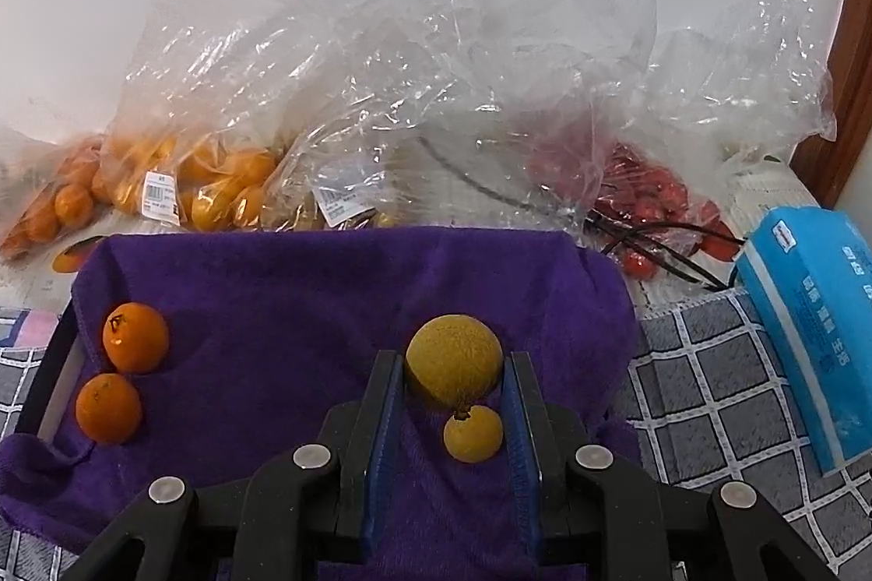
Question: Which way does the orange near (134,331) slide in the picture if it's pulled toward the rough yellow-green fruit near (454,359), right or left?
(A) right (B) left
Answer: (A)

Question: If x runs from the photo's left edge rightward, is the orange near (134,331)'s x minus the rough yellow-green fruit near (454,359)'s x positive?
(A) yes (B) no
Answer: (B)

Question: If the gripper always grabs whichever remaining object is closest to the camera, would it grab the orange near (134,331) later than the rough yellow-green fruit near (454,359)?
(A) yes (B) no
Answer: (A)

